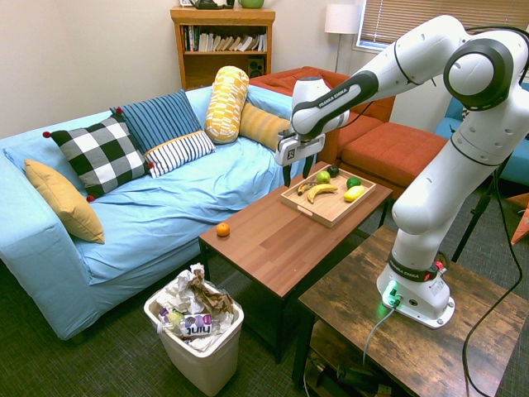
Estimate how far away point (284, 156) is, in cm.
99.9
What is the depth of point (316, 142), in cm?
107.6
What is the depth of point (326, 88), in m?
0.910
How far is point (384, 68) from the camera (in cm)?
70.5
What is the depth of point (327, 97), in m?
0.783
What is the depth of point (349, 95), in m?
0.750
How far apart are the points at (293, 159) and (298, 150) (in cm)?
3.2
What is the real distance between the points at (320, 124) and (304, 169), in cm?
32.7
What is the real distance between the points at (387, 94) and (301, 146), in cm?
34.3
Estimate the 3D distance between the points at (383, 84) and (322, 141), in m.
0.385
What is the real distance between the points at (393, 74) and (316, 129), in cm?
21.8
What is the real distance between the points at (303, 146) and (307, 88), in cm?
19.3
